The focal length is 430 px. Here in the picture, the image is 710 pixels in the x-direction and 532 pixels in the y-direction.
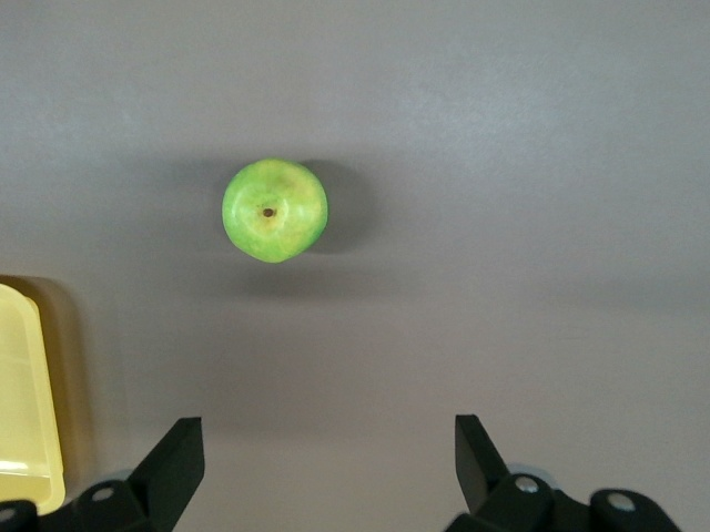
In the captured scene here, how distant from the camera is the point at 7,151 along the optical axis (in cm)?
38.1

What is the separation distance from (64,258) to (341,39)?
32.4 cm

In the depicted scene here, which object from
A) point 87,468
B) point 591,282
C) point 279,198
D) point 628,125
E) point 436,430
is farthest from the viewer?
point 87,468

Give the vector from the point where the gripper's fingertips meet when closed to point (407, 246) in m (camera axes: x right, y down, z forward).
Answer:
(0.055, -0.078, 0.216)

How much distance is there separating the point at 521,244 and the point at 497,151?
83mm

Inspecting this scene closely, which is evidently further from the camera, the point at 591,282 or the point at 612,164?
the point at 591,282

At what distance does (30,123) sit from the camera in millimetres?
373

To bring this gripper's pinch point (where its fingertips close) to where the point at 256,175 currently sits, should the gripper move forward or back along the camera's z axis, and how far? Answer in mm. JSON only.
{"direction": "forward", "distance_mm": 146}

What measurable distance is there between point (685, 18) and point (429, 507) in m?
0.492

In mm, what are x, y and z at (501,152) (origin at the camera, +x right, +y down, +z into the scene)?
(119, -95, 353)

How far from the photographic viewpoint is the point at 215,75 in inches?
13.84

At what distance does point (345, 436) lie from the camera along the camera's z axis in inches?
17.27

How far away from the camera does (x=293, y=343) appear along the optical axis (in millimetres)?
414

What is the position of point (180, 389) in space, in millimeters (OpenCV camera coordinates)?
(-182, 125, 437)

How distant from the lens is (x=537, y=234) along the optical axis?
369 millimetres

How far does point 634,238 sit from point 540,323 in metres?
0.106

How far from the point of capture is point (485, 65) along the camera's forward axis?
33.6 cm

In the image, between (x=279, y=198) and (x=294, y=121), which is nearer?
(x=279, y=198)

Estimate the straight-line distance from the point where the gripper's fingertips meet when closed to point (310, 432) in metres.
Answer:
0.300

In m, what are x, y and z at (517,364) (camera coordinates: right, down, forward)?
(0.151, 0.091, 0.404)

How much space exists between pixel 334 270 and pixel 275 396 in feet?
0.480

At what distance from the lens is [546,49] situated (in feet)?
1.080

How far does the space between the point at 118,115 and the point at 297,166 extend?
0.175m

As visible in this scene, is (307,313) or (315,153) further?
(307,313)

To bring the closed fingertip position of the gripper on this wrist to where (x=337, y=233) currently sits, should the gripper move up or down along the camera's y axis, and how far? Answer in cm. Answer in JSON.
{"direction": "up", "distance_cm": 9.0}

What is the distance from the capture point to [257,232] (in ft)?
1.036

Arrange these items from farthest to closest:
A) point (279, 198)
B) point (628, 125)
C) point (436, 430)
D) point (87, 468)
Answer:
point (87, 468), point (436, 430), point (628, 125), point (279, 198)
